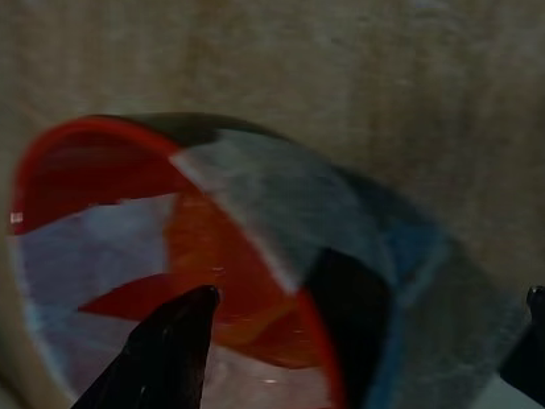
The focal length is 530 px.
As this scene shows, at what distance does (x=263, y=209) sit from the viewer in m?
0.110

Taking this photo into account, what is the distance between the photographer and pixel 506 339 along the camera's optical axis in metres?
0.141

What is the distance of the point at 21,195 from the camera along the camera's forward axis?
15.8 centimetres

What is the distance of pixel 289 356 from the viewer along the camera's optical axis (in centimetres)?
17.5

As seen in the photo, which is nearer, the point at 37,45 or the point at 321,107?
the point at 321,107

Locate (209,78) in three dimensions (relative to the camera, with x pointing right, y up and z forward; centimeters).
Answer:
(-2.0, 4.1, 17.9)

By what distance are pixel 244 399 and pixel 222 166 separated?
10.2 centimetres

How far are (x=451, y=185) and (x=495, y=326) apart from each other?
43mm

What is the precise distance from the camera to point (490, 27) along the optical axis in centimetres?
11.9

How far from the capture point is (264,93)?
0.546 feet

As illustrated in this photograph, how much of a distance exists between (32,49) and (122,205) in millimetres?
102

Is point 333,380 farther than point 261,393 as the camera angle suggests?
No

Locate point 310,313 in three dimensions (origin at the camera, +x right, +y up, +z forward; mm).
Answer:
(8, -21, 102)

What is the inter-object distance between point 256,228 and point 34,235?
9.1 centimetres

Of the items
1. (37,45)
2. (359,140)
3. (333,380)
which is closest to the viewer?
(333,380)

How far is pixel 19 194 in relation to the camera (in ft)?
0.521

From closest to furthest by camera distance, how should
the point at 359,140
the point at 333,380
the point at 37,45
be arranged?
1. the point at 333,380
2. the point at 359,140
3. the point at 37,45

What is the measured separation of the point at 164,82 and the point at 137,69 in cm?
1.3

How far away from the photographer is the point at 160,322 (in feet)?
0.290

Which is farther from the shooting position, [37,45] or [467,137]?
[37,45]

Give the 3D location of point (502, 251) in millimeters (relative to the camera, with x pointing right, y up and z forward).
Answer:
(61, -12, 134)

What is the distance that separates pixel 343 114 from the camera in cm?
15.1

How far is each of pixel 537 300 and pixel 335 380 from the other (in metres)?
0.044
